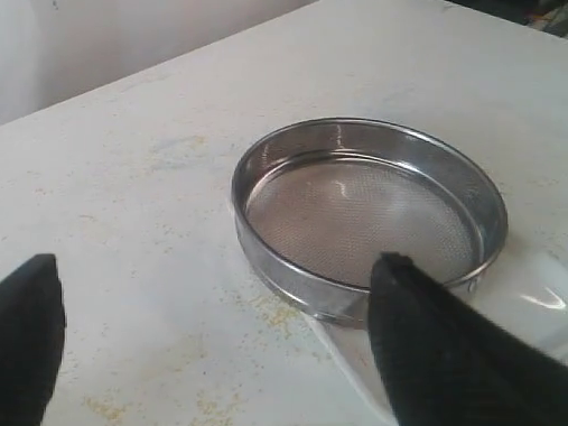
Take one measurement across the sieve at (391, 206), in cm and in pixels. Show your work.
Physical size ≈ 20.6 cm
Endpoints: (244, 250), (489, 178)
Size in the image = √((489 - 244)² + (250 - 178)²) = 255 px
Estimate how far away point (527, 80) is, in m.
0.660
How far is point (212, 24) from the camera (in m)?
0.825
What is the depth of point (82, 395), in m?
0.377
